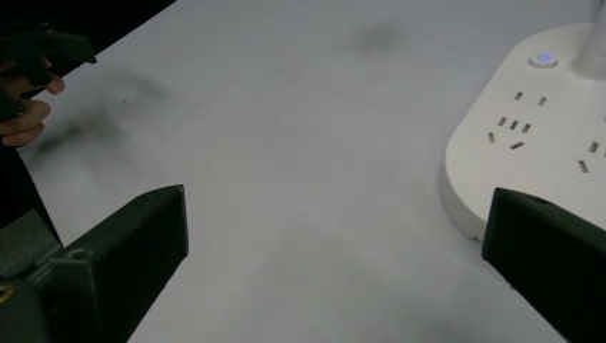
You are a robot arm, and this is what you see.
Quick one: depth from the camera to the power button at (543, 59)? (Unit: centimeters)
20.0 cm
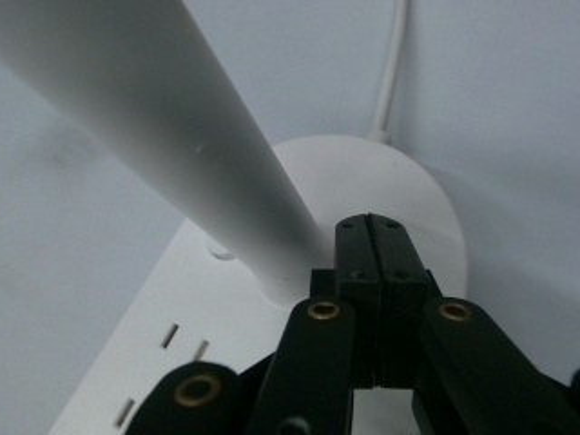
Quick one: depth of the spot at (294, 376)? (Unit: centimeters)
5.4 cm
